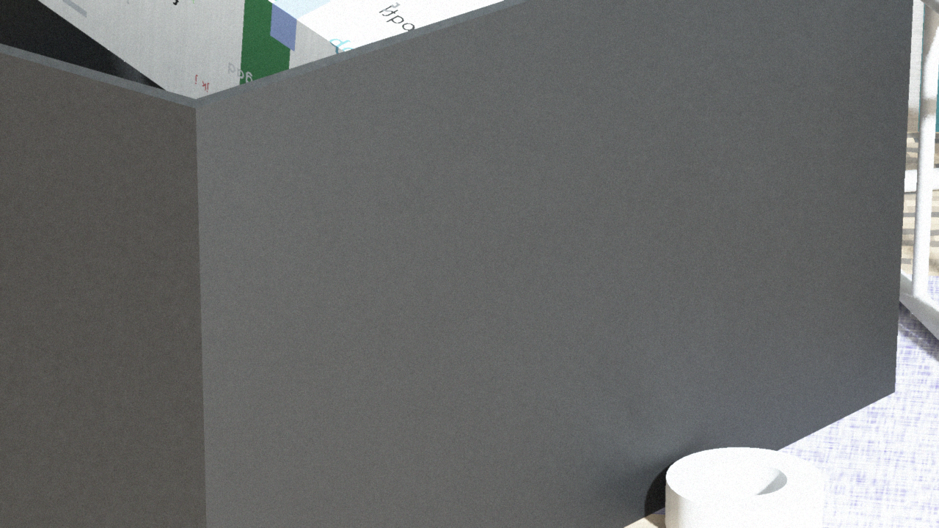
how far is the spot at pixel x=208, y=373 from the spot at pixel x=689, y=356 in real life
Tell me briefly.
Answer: Roughly 0.9 feet.
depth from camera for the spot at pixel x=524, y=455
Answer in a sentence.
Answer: The depth is 4.3 feet.
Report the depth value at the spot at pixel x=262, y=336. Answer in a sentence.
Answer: The depth is 3.9 feet.
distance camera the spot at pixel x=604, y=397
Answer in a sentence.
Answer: It's about 4.4 feet away.
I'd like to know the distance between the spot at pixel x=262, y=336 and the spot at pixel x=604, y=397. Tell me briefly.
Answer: Around 0.6 feet, point to point.
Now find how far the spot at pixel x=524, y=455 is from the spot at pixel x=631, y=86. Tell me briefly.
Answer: About 0.5 feet, straight-line.
